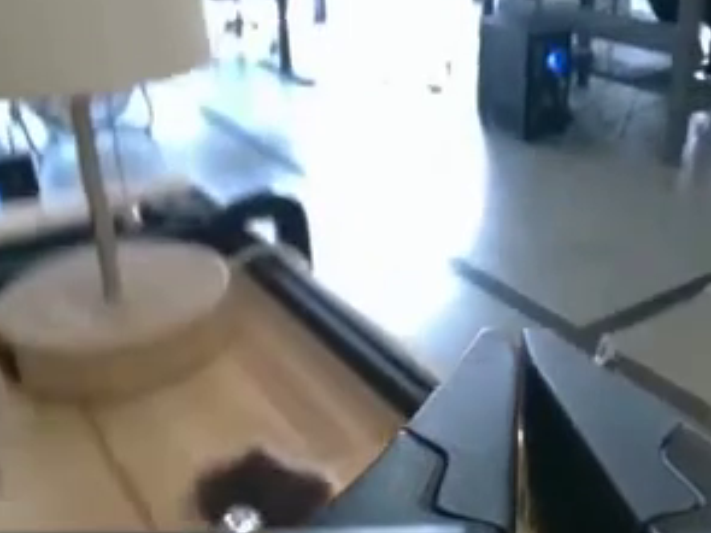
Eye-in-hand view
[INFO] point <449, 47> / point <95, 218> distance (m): 4.20
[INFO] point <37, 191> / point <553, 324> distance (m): 1.38
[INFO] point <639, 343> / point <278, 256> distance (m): 1.62
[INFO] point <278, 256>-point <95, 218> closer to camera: point <95, 218>
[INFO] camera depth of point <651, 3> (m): 3.15
